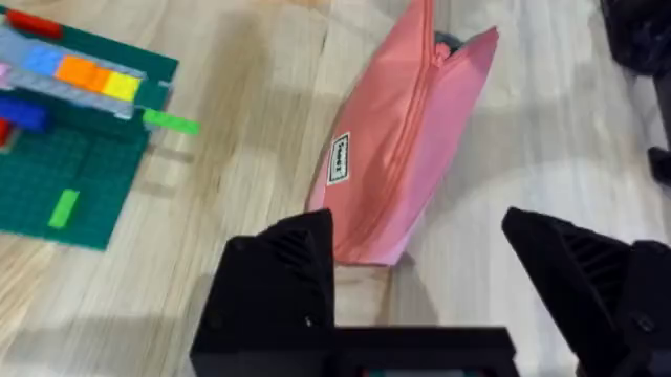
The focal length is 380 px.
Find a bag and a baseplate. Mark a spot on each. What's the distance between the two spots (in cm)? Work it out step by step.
Bag: at (404, 137), depth ≈ 23.6 cm
Baseplate: at (63, 157), depth ≈ 25.1 cm
Difference in the image plane ≈ 22.2 cm
Depth difference = 25.1 − 23.6 = 1.5 cm
Total distance = √(difference in the image plane² + depth difference²) = √(22.2² + 1.5²) = 22.3 cm
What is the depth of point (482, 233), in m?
0.342
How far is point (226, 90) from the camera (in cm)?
31.2
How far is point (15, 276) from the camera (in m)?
0.225
